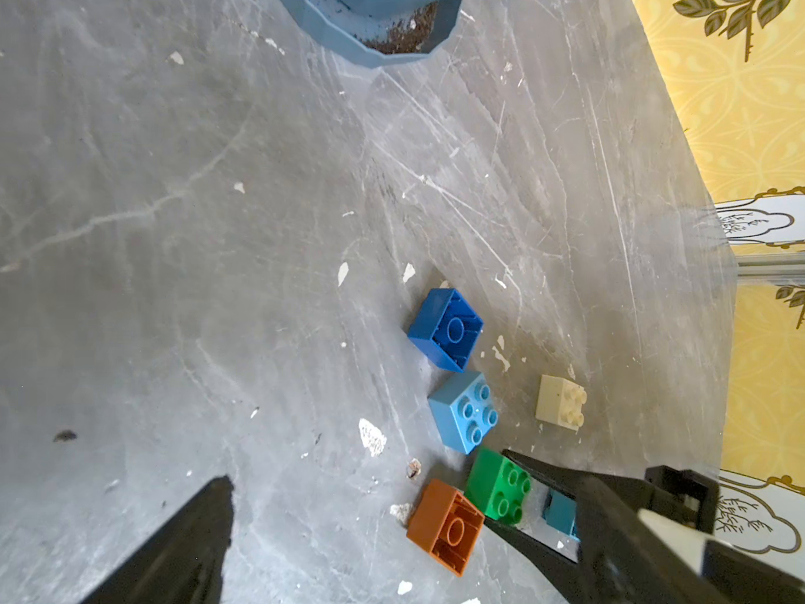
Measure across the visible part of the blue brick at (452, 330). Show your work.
Actual size ≈ 3.8 cm
Edges: (418, 313), (475, 342)
Size in the image = √((475 − 418)² + (342 − 313)²) = 64 px
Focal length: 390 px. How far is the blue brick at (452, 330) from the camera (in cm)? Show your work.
Depth = focal length × actual size / size in the image = 390 × 3.8 / 64 = 23.2 cm
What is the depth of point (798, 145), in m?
0.558
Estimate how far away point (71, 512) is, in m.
0.129
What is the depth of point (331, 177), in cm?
19.3
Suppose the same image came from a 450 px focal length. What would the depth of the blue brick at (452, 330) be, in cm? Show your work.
Depth = focal length × actual size / size in the image = 450 × 3.8 / 64 = 26.7 cm
